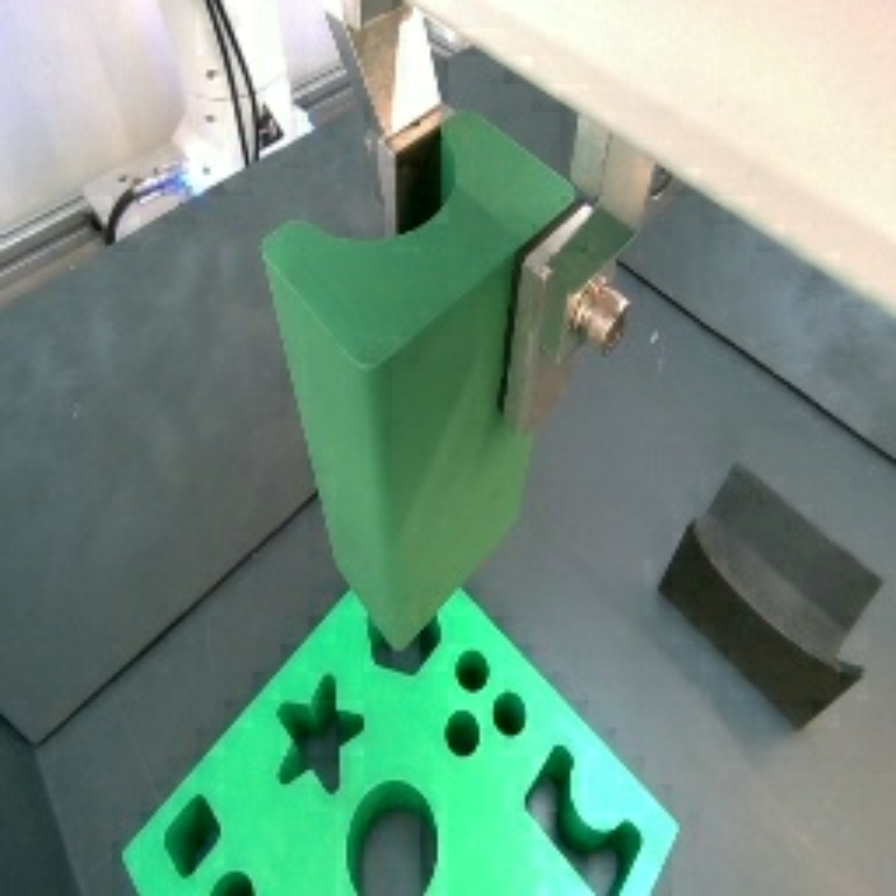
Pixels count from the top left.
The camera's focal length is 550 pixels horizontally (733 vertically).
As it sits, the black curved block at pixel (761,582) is 6.4 centimeters tall.
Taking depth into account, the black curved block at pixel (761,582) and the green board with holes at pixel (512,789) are 25.2 centimeters apart.
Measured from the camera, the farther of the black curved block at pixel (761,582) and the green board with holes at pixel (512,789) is the black curved block.
